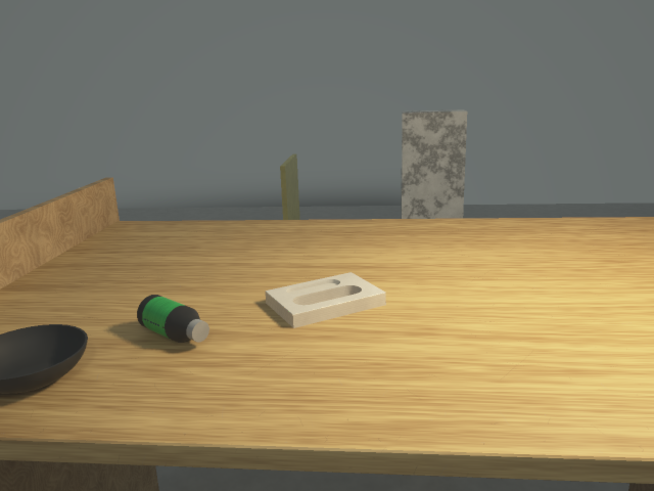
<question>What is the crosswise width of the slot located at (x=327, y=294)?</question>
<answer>4.1 cm</answer>
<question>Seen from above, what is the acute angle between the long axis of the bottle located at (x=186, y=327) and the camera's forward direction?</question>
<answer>49°</answer>
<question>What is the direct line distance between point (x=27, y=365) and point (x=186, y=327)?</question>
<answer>21.5 cm</answer>
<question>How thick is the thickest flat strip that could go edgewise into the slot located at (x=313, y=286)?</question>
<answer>3.3 cm</answer>
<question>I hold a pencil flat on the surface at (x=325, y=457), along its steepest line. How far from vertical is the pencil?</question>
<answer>0°</answer>
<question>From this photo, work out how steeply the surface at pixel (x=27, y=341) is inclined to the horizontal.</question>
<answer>56°</answer>
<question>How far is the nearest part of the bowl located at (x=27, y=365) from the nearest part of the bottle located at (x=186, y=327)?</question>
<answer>8.7 cm</answer>
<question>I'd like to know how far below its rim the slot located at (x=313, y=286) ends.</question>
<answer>0.8 cm</answer>
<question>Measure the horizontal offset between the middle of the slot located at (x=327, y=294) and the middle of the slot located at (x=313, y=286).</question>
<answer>4.6 cm</answer>
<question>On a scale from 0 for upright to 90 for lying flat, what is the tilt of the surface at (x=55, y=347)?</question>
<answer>47°</answer>
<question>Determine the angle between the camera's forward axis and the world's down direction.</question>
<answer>73°</answer>
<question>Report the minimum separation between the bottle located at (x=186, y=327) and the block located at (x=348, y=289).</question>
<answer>12.5 cm</answer>
